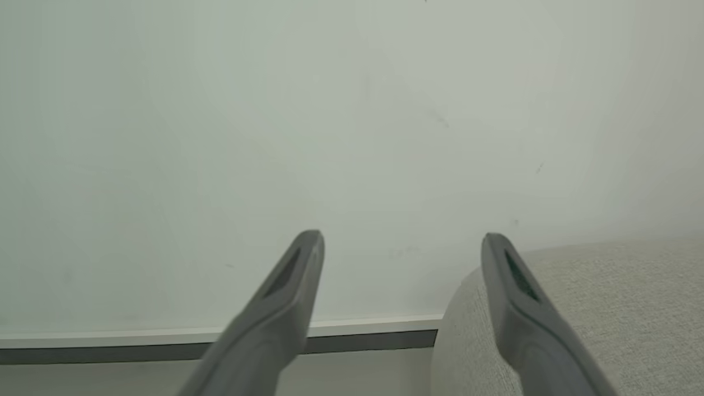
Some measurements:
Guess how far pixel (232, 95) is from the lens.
That's 23.4 inches.
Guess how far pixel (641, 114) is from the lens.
That's 21.9 inches.
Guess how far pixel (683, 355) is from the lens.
That's 9.2 inches.
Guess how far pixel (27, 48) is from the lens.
That's 23.2 inches.
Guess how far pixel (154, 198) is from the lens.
That's 26.1 inches.
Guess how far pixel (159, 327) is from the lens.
That's 30.0 inches.
